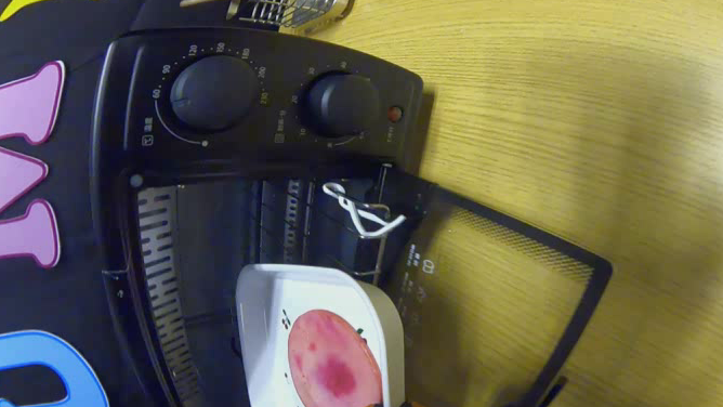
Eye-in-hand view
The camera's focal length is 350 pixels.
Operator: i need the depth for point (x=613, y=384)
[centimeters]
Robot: 11.5 centimeters
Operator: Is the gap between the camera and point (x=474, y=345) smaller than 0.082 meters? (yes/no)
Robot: No
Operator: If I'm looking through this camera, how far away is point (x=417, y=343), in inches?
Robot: 7.9 inches
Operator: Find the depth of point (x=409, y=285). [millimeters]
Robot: 206 millimeters
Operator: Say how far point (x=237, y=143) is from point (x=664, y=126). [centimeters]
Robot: 19.1 centimeters
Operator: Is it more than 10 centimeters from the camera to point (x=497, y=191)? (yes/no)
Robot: Yes
